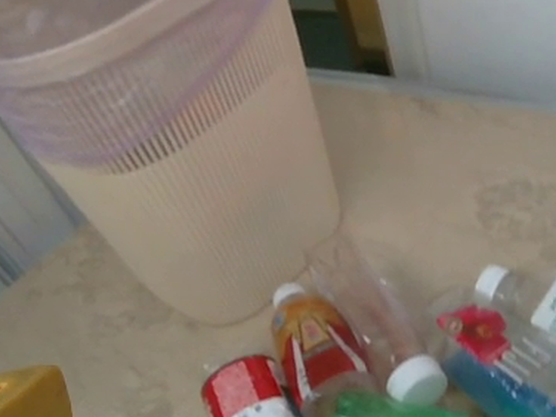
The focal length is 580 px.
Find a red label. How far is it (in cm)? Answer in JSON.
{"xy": [247, 380], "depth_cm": 41.2}
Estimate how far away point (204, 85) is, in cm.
41.3
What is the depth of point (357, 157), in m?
0.690
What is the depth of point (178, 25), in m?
0.380
